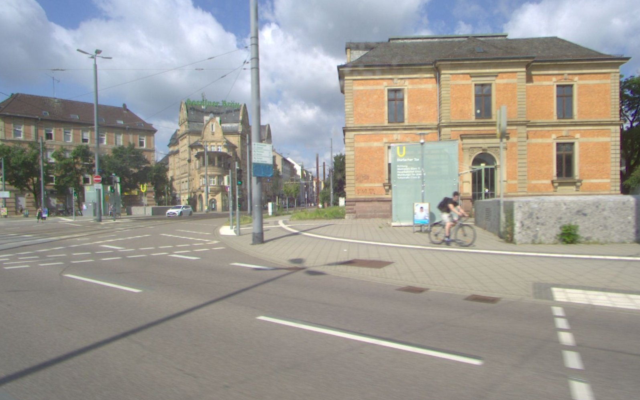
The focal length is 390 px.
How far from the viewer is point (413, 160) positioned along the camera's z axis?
20.2 m

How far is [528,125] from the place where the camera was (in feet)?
92.2

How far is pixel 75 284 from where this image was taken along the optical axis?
7.86 meters

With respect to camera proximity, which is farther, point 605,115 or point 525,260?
point 605,115

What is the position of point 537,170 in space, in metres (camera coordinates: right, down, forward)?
(15.92, -2.12, 28.14)

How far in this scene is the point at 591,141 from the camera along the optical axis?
1092 inches

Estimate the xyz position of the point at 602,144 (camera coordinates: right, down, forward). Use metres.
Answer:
(20.53, -3.87, 27.73)

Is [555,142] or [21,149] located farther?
[21,149]

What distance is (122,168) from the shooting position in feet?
217

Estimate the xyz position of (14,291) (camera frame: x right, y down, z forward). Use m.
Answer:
(-5.31, 1.55, 7.14)

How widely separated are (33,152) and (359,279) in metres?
68.7

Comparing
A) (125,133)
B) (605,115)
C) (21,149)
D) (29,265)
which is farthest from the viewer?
(125,133)

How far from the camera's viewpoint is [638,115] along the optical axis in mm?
56558

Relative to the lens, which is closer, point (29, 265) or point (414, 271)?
point (414, 271)

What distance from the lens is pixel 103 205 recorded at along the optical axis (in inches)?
2199

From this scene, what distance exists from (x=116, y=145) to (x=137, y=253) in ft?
234

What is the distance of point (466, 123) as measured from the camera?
90.8 ft

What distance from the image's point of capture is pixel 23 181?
6088cm

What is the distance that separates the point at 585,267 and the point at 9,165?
70.2m

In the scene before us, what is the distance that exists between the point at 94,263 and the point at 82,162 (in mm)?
67291

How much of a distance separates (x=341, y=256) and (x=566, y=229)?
6993mm

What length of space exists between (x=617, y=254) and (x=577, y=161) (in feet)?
71.3

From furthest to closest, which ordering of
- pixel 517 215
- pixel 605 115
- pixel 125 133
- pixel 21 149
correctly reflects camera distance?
pixel 125 133
pixel 21 149
pixel 605 115
pixel 517 215
